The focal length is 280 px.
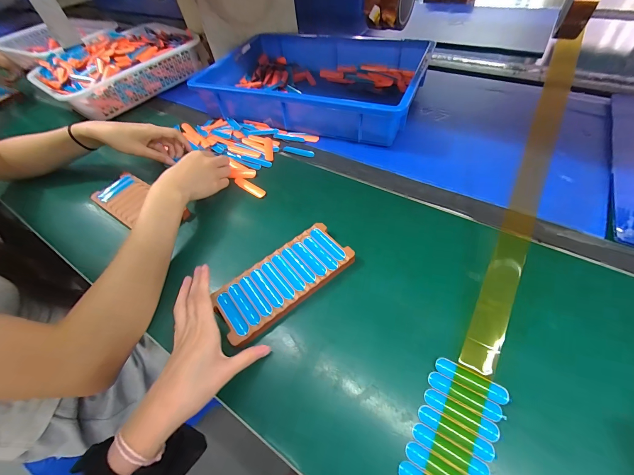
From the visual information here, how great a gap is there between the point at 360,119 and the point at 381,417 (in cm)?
42.1

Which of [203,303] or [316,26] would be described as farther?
[316,26]

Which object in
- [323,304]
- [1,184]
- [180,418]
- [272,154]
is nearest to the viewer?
[180,418]

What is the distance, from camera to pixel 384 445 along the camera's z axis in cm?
24.6

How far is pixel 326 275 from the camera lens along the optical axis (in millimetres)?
341

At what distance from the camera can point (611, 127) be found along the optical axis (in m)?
0.47

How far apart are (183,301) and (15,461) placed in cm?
41.2

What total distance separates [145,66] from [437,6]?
3.250 feet

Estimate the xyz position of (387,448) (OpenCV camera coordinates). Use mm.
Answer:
(62, 183, 244)

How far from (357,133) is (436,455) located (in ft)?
1.47

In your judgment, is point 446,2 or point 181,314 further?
point 446,2

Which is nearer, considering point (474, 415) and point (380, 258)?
point (474, 415)

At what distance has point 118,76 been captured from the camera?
2.078 ft

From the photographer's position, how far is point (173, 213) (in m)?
0.38

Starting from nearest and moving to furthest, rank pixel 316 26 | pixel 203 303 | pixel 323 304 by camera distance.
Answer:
pixel 203 303, pixel 323 304, pixel 316 26

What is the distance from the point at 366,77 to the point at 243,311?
1.935 ft

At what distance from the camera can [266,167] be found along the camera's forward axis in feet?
1.65

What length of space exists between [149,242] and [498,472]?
0.42 meters

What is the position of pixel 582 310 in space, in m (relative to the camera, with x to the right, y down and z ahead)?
(0.284, 0.078, 0.300)

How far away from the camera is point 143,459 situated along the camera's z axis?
21.6 cm

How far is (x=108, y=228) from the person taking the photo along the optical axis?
599 mm

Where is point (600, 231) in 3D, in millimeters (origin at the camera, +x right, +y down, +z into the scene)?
(355, -7, 352)

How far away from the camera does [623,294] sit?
0.992 ft
